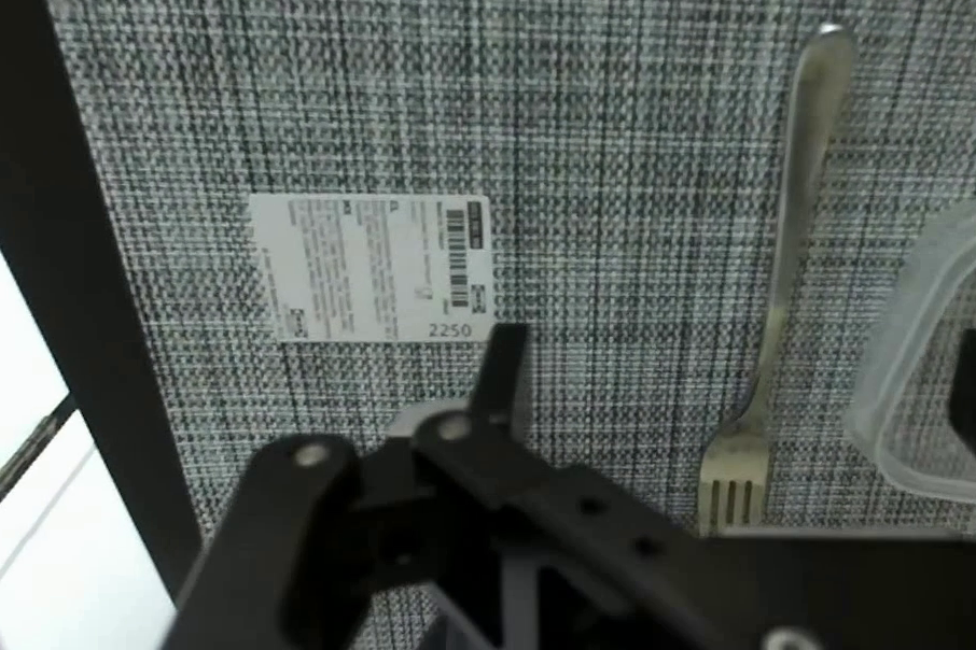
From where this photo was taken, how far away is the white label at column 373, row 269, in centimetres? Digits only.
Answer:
21.1
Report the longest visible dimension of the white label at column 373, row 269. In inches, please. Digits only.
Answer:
2.4
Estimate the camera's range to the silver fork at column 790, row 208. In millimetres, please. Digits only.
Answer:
204
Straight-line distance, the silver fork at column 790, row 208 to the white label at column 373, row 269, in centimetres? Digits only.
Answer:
11.1
